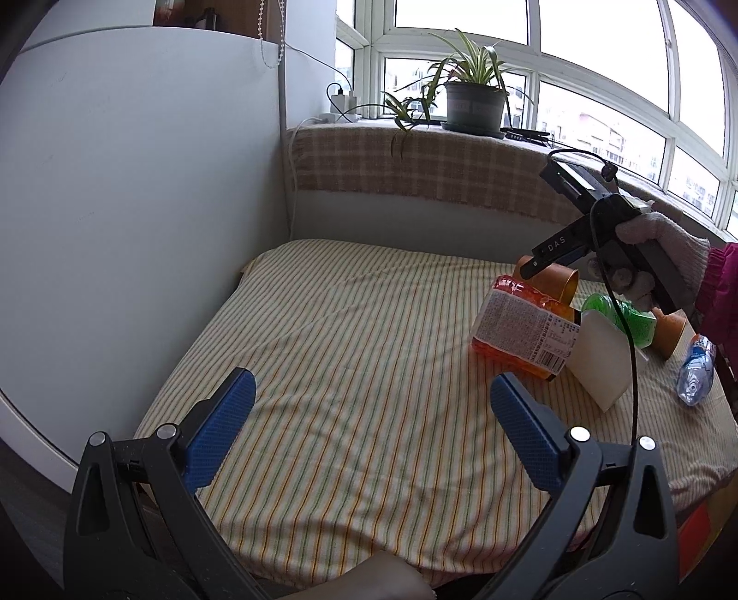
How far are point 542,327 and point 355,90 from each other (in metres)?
1.18

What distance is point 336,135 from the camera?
0.48 meters

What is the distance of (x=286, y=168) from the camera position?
0.53 meters

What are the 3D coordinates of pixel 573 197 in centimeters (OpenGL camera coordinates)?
(20.8, 9.8, -22.6)

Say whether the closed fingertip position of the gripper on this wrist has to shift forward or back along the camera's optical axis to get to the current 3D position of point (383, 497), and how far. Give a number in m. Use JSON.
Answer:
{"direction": "forward", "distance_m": 0.038}

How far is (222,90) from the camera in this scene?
302 mm

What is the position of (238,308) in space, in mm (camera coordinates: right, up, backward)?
(-173, -20, -344)

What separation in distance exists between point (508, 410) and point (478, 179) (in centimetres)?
48.2

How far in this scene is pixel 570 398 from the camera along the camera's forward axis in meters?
0.23

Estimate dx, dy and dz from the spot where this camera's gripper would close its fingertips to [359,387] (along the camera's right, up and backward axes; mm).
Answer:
(-10, -52, -120)

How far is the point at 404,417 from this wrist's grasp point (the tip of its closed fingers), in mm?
124

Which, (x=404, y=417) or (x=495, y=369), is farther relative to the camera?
(x=495, y=369)

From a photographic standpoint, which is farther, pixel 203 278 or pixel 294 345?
pixel 203 278

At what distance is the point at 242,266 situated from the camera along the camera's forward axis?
0.47m

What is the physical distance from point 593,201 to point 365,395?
11.33 inches

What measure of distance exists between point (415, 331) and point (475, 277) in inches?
6.07

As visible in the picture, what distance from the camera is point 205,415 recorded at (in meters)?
0.07

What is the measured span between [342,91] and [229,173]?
0.42 metres

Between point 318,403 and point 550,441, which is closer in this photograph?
point 550,441

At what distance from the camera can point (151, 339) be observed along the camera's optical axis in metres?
0.28

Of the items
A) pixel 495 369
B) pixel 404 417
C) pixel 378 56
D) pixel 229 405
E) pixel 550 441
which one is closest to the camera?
pixel 550 441

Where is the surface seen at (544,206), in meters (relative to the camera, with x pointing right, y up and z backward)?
(0.337, 0.167, -0.459)

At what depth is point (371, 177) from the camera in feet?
1.69

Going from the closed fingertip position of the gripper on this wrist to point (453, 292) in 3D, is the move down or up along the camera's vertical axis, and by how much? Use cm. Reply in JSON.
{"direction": "up", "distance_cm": 3.6}

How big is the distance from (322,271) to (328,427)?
0.24 meters

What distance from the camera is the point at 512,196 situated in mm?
468

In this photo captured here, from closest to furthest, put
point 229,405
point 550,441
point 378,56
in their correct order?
point 550,441
point 229,405
point 378,56
